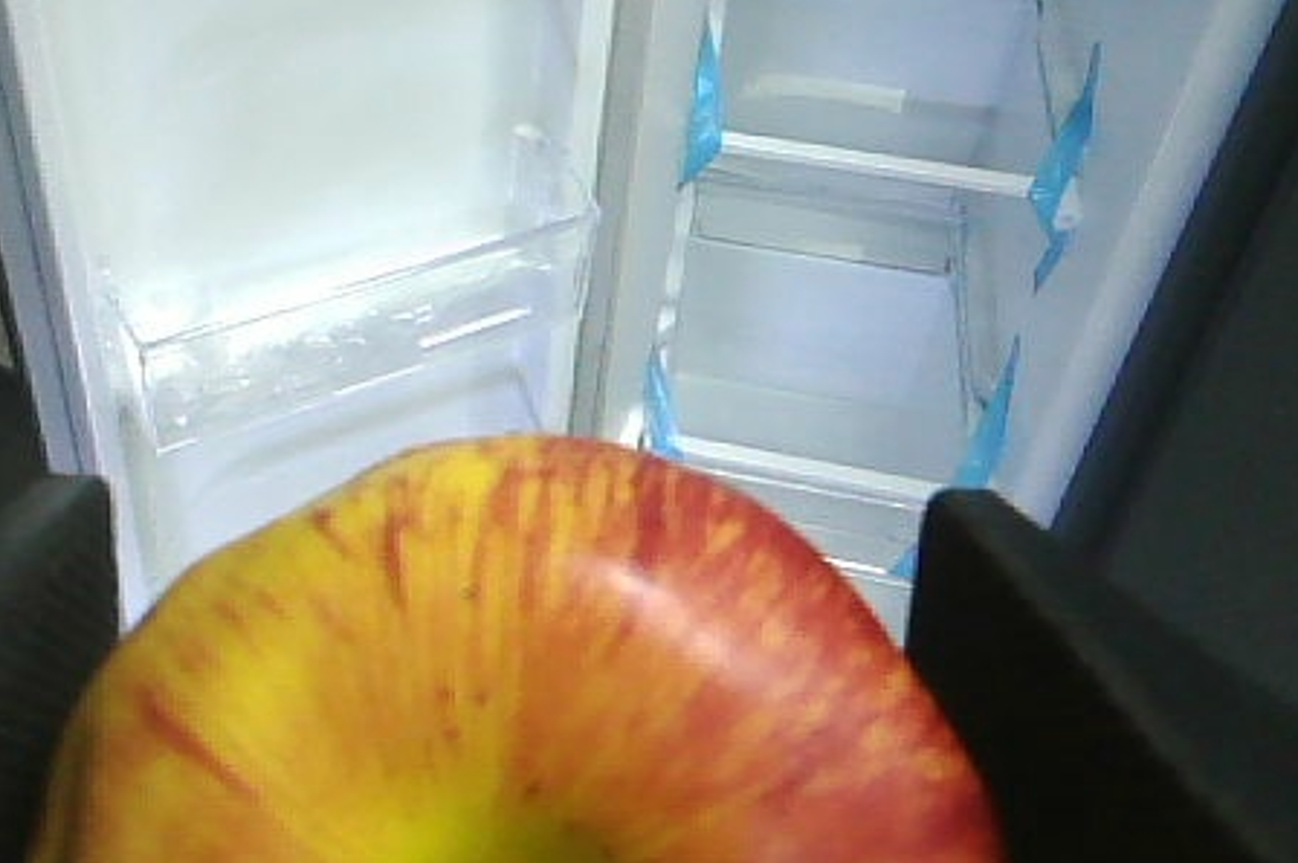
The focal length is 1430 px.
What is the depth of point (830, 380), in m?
1.509
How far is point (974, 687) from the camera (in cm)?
10.9
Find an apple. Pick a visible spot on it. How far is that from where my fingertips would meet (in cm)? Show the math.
Where the fingertips would meet: at (516, 582), depth ≈ 12.0 cm
Apple: at (528, 725), depth ≈ 8.9 cm
Ahead = object depth - fingertip depth = 8.9 - 12.0 = -3.1 cm
Right of the fingertips ≈ 0.1 cm
Down from the fingertips ≈ 0.1 cm
Total distance = √(ahead² + right² + down²) = √((-3.1)² + 0.1² + 0.1²) = 3.1 cm
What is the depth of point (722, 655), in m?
0.091
